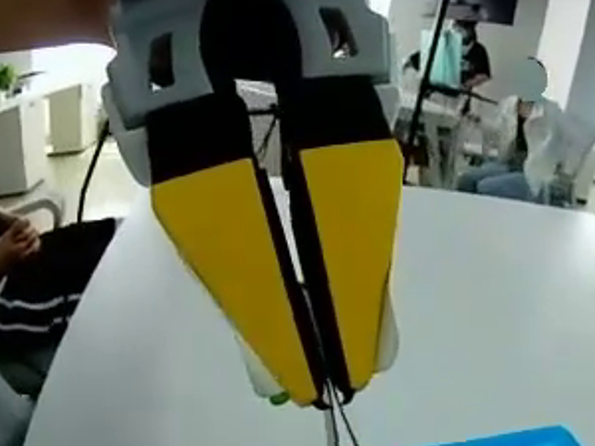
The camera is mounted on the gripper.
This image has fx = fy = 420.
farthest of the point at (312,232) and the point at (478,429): point at (478,429)
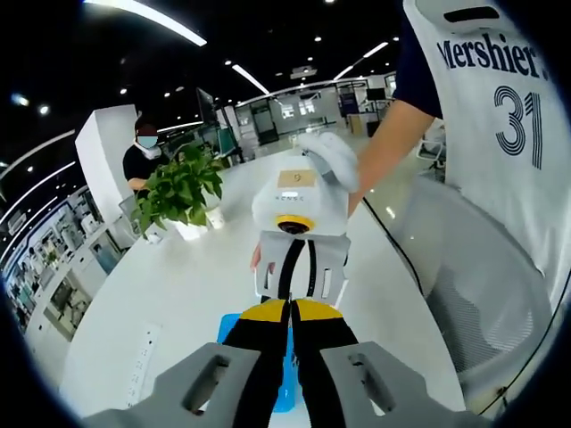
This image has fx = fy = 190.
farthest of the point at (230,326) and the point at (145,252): point at (145,252)
